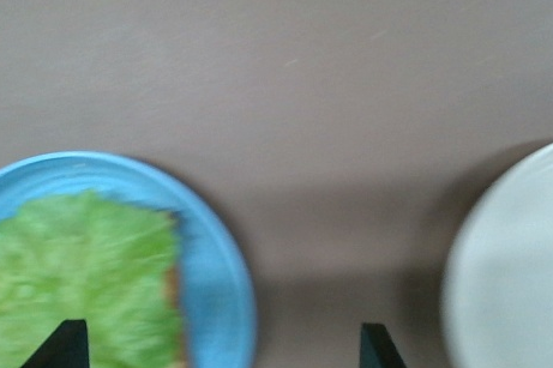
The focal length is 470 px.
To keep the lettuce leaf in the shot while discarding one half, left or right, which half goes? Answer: Right.
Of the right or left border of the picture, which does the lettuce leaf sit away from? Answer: Right.
